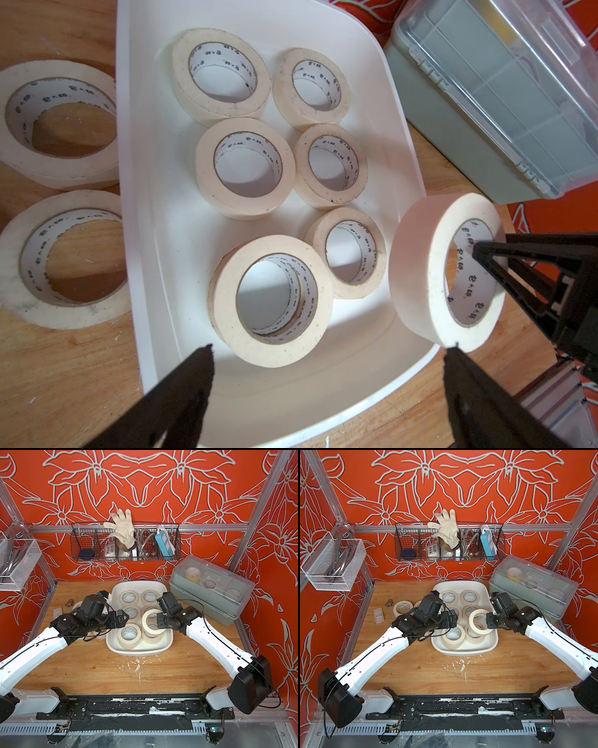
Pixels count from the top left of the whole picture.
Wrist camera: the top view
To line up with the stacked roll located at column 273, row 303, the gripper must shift left.
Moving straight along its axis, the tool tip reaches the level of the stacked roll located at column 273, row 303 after 16.6 centimeters.
